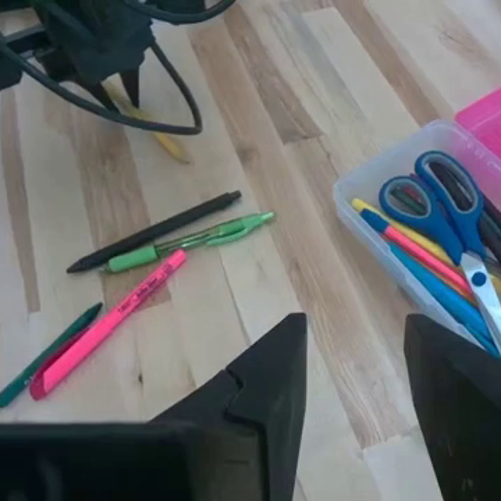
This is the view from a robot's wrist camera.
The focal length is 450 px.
Prompt: Suppose the black pen at (x=153, y=228) is to be moved into the green marker at (x=50, y=354)'s column of the photo. Is the needed shift toward the left?
Options: no | yes
Response: yes

Prompt: Suppose a haze effect is added that grows stronger toward the top of the picture; which of the pink marker at (x=113, y=323) or the green pen at (x=188, y=240) looks hazier?
Options: the pink marker | the green pen
Response: the green pen

Prompt: With the camera's leftward direction counted as positive, is the sideways correction the gripper needs to line up with the green pen at (x=188, y=240) positive or negative?
Options: positive | negative
Response: positive

Prompt: Sweeping across the picture rightward, which of the black pen at (x=153, y=228) or the green marker at (x=50, y=354) gets touched last?
Options: the black pen | the green marker
Response: the black pen

Prompt: Picture a shutter sliding up over the image from the bottom. Which gets covered first: the pink marker at (x=113, y=323) or the green pen at (x=188, y=240)?
Options: the pink marker | the green pen
Response: the pink marker

Prompt: Which way, right or left, should a helper shove the green pen at (x=188, y=240), as seen by the camera, so the gap between it and the gripper grows?
Options: right | left
Response: left

